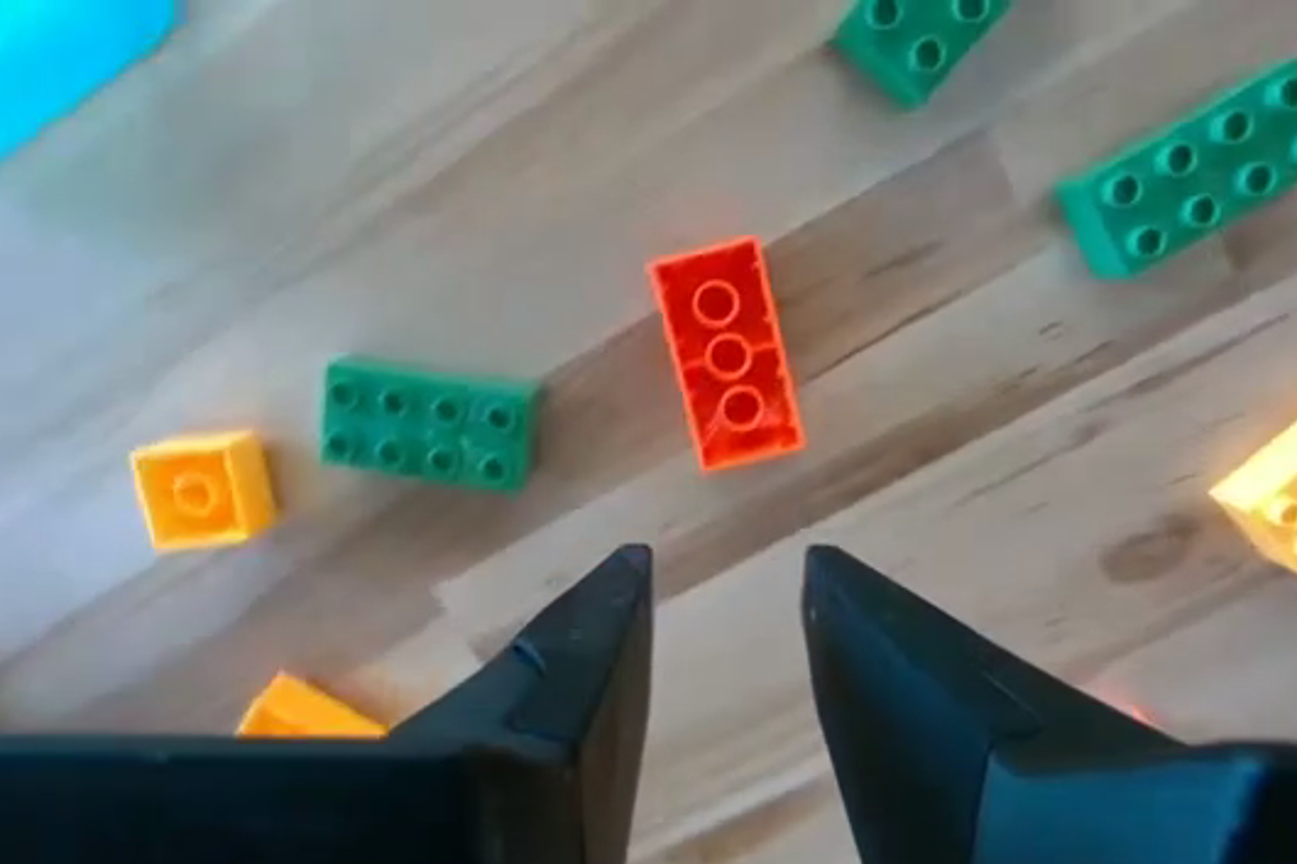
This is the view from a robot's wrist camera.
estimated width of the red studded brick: 32 mm
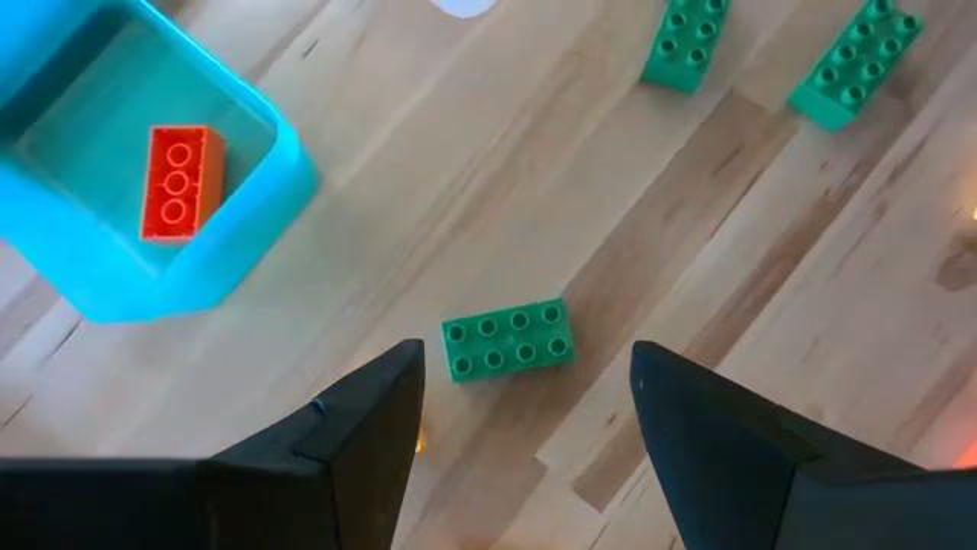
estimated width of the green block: 32 mm
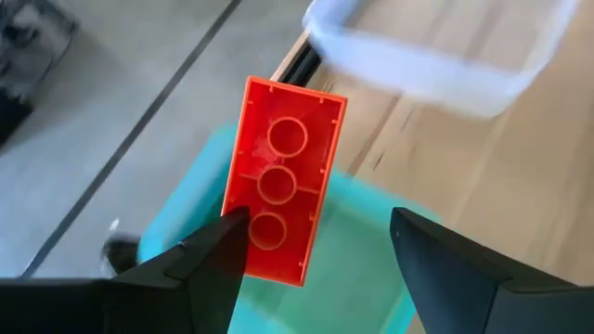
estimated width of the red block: 35 mm
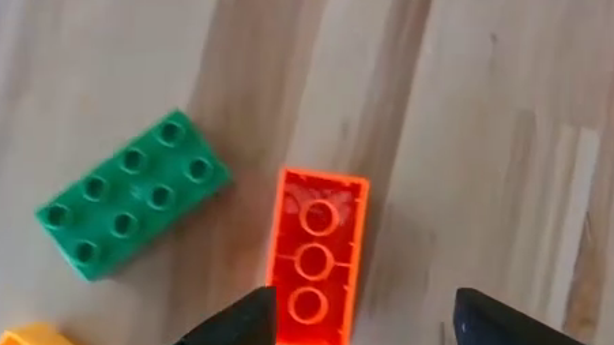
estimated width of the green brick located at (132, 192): 32 mm
